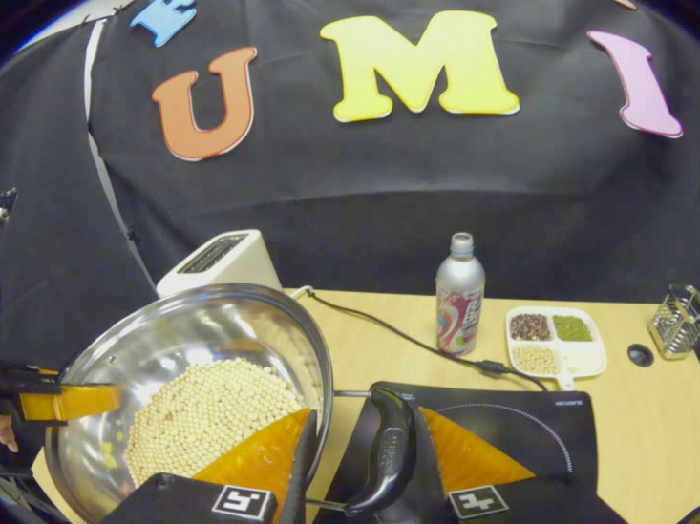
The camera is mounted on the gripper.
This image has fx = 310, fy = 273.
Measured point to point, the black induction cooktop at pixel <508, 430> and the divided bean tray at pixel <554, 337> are 22.2cm apart.
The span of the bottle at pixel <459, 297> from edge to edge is 6.2cm.
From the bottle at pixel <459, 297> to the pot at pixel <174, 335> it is 34.2cm.
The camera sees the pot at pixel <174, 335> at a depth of 28.7cm.
